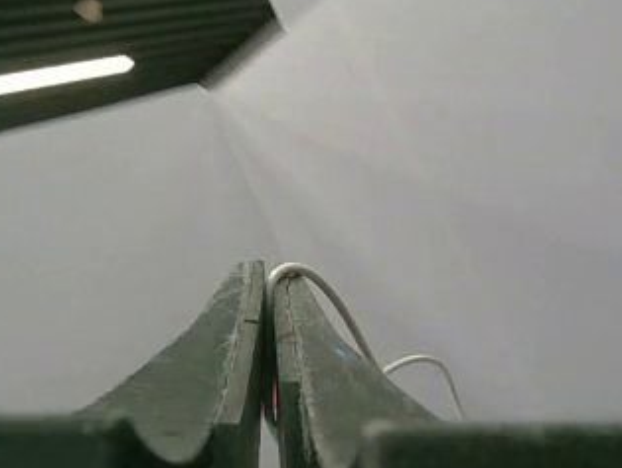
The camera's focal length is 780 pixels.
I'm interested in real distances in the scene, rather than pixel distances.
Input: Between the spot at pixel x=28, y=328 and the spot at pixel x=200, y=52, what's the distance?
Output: Approx. 3.71 m.
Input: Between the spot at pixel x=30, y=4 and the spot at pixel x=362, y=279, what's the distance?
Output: Approx. 2.49 m.
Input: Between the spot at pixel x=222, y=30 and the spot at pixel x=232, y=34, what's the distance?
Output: Approx. 0.14 m.
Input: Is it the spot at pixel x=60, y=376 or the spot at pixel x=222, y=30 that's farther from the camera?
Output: The spot at pixel x=222, y=30.
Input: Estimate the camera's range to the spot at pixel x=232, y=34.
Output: Approx. 4.27 m.
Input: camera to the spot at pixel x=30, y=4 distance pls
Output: Approx. 2.89 m.
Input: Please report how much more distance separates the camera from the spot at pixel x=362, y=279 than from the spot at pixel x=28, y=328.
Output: Approx. 0.15 m.
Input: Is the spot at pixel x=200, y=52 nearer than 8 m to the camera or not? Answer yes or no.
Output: Yes.
